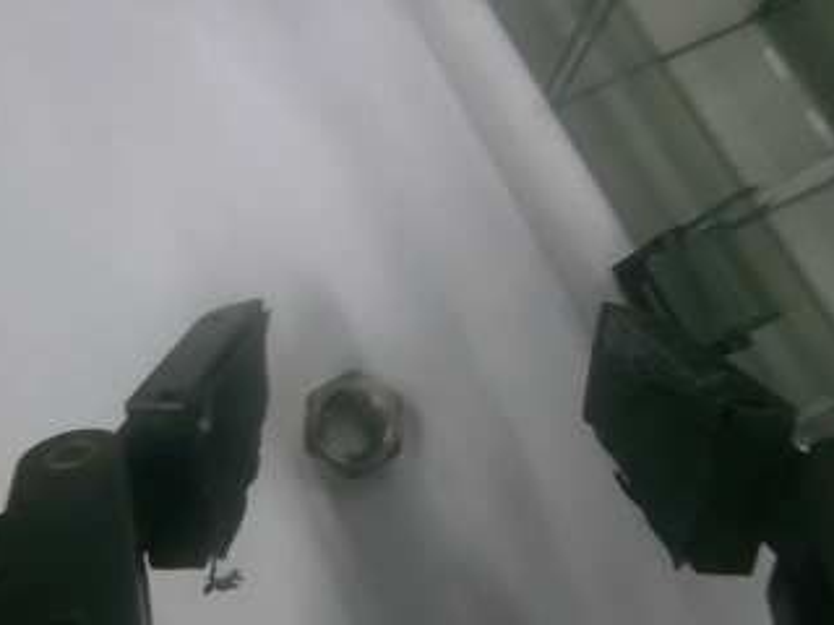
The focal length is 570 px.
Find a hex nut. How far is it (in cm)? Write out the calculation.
Position in the image: (355, 423)
Endpoints: (354, 371), (354, 477)
Size in the image = 477 - 371 = 106 px
Real size ≈ 2.3 cm
Depth = focal length · real size / size in the image = 570 · 2.3 / 106 = 12.4 cm
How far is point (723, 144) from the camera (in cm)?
14.4
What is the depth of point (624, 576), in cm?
12.5
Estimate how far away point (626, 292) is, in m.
0.132
